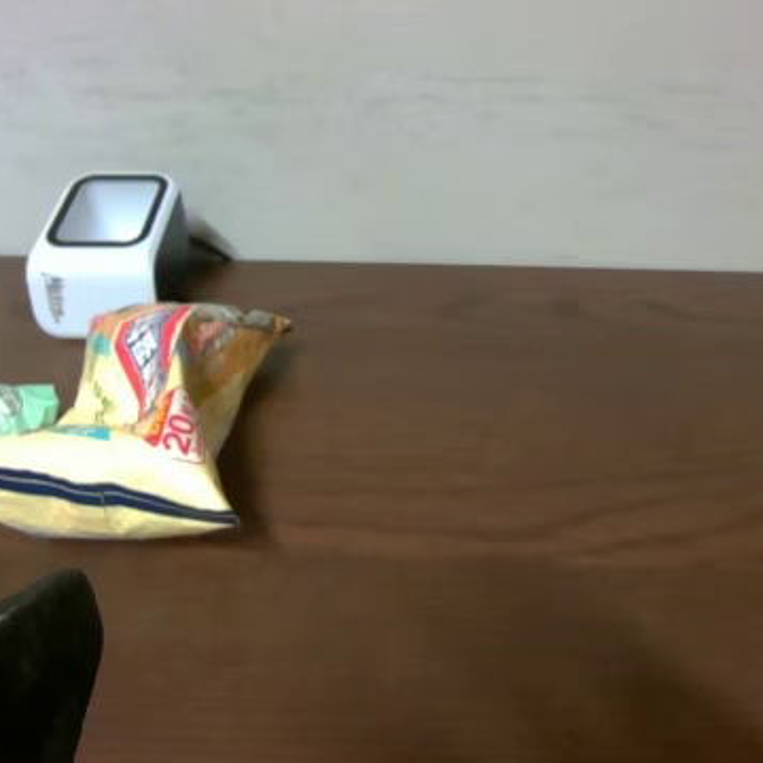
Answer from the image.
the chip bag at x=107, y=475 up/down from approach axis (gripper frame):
down 86 millimeters
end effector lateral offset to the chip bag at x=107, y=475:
left 140 millimeters
